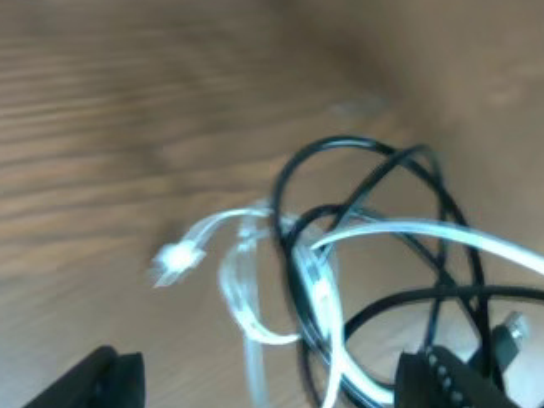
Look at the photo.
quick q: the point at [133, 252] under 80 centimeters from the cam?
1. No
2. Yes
2.
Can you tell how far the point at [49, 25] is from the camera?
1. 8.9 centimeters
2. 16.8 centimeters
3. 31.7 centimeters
3.
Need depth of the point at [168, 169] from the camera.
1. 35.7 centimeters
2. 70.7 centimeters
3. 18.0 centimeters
1.
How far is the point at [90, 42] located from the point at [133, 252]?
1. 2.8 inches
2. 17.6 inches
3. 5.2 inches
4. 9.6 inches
3.
